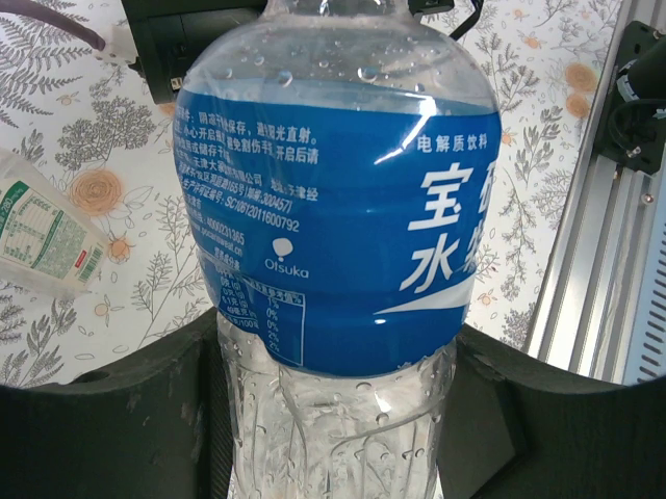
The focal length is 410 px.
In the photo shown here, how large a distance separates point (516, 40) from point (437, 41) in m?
0.470

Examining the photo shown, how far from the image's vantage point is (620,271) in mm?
385

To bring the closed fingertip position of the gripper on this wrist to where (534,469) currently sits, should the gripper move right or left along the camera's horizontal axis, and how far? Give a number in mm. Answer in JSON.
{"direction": "right", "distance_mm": 30}

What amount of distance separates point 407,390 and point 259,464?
4.7cm

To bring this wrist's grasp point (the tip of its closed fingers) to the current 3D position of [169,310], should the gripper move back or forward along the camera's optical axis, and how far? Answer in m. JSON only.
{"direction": "forward", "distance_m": 0.163}

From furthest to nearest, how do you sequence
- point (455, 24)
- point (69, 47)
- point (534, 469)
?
point (455, 24)
point (69, 47)
point (534, 469)

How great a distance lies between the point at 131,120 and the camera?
354 millimetres

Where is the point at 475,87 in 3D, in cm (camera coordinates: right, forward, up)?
(2.5, 6.9, 2.8)

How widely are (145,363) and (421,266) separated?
0.196ft

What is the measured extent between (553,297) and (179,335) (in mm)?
358

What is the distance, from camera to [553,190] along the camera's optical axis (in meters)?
0.400

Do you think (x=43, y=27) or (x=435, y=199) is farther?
(x=43, y=27)

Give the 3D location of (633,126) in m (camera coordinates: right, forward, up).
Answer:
(0.321, 0.426, 0.131)

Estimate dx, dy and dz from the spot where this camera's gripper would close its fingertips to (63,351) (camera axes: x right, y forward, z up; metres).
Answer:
(-0.193, 0.143, -0.055)

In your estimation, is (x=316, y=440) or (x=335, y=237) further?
(x=316, y=440)

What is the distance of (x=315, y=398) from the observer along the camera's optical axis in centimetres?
7.9

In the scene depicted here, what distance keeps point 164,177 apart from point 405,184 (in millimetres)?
324

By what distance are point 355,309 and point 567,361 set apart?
1.178 feet

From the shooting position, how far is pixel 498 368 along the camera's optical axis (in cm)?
7.9

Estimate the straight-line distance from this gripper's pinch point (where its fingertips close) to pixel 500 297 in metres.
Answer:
0.258

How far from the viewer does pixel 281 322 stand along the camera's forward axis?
0.238 feet

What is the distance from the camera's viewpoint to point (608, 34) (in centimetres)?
47.8

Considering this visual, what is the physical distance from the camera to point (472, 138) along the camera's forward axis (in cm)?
6.4

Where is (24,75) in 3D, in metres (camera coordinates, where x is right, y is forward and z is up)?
(-0.265, 0.351, 0.152)

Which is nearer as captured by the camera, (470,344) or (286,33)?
(286,33)

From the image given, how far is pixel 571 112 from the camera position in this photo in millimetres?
434

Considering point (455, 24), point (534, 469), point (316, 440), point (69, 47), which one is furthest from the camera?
point (455, 24)
